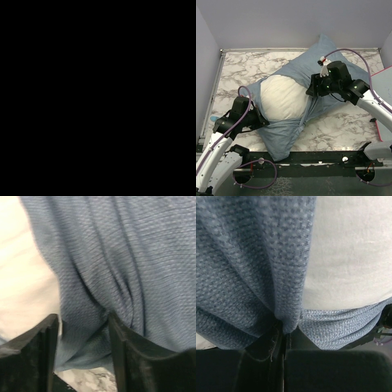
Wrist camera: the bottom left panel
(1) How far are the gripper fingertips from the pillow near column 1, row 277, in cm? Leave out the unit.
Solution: 10.2
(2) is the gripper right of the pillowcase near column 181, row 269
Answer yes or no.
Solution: No.
